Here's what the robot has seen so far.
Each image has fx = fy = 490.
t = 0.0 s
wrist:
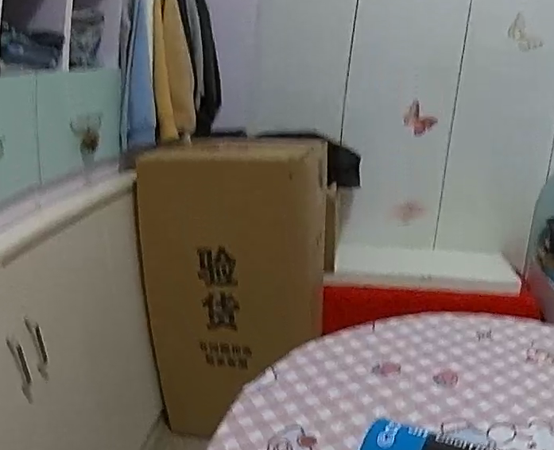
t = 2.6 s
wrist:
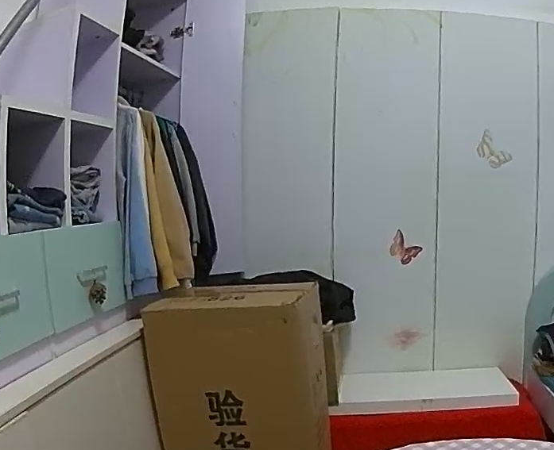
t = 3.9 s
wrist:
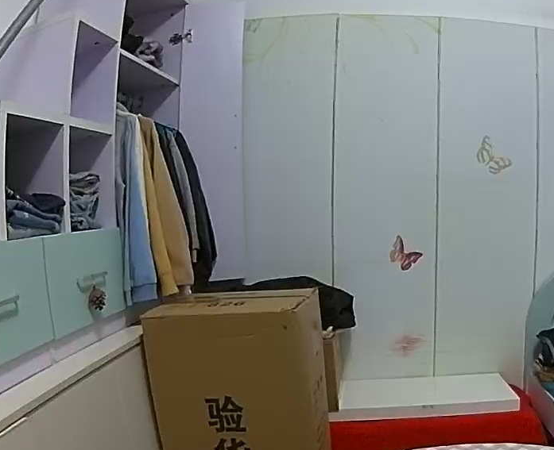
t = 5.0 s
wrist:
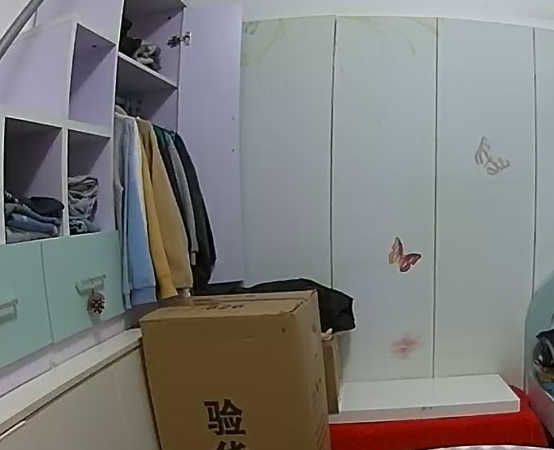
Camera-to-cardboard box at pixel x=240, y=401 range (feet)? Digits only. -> 3.9
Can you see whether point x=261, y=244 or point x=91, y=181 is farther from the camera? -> point x=261, y=244
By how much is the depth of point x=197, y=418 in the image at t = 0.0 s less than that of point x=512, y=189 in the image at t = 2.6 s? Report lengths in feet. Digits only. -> 1.2
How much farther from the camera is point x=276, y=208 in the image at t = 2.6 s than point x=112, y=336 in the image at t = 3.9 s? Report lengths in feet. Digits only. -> 2.1
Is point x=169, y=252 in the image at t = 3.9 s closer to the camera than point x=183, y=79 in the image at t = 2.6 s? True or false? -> true
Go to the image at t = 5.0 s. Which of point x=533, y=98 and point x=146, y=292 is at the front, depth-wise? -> point x=146, y=292
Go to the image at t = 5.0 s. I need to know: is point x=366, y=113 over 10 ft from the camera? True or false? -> false
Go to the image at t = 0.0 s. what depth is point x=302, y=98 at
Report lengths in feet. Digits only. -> 5.8
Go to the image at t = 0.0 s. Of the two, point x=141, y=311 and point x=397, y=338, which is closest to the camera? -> point x=397, y=338
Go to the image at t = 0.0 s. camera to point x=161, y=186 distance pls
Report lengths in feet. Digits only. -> 3.9
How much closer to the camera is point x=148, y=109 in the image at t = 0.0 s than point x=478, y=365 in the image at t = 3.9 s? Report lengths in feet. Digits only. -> 1.6
